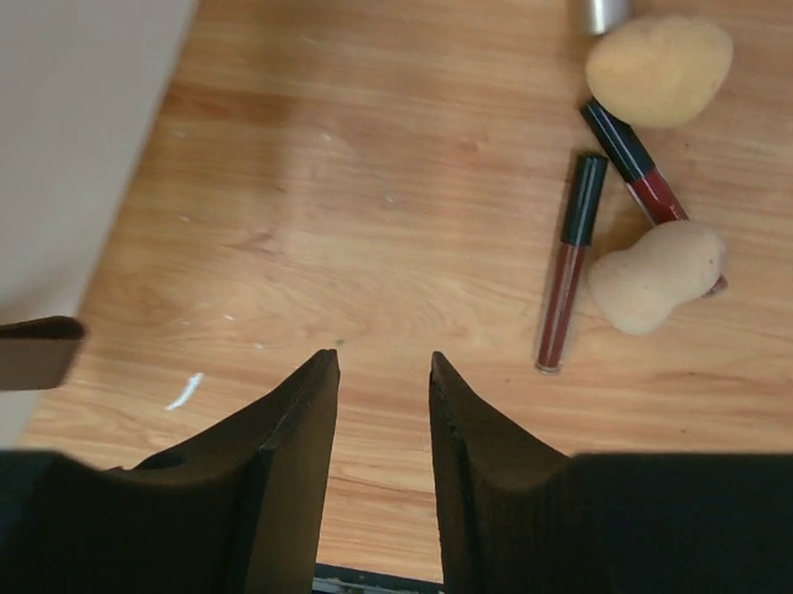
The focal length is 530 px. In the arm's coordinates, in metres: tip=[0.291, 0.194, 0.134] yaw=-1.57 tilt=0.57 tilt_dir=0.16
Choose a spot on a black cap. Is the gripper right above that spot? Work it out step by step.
Black cap: pixel (584, 202)
Going straight down, the gripper lands at: (414, 263)
Offset right in the picture ≈ 0.074 m
Offset up in the picture ≈ 0.032 m
Picture right, in the arm's axes = (cos(yaw), sin(yaw)) = (cos(-1.57), sin(-1.57)) = (0.001, -1.000)
Picture up, in the arm's axes = (-sin(yaw), cos(yaw)) = (1.000, 0.001)
Move = offset right * picture right + offset up * picture up = 0.074 * (0.001, -1.000) + 0.032 * (1.000, 0.001) = (0.032, -0.074) m
New position = tip + move = (0.291, 0.194) + (0.032, -0.074) = (0.323, 0.120) m
Length of the move = sqrt(0.032^2 + (-0.074)^2) = 0.081 m
Lined up (within 0.02 m)? 0.081 >= 0.02, so no
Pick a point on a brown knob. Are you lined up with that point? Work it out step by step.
Brown knob: pixel (6, 353)
Going straight down, the gripper lands at: (414, 263)
Offset right in the picture ≈ -0.101 m
Offset up in the picture ≈ 0.004 m
Picture right, in the arm's axes = (cos(yaw), sin(yaw)) = (cos(-1.57), sin(-1.57)) = (0.001, -1.000)
Picture up, in the arm's axes = (-sin(yaw), cos(yaw)) = (1.000, 0.001)
Move = offset right * picture right + offset up * picture up = -0.101 * (0.001, -1.000) + 0.004 * (1.000, 0.001) = (0.004, 0.101) m
New position = tip + move = (0.291, 0.194) + (0.004, 0.101) = (0.295, 0.295) m
Length of the move = sqrt(0.004^2 + 0.101^2) = 0.101 m
Lined up (within 0.02 m)? 0.101 >= 0.02, so no
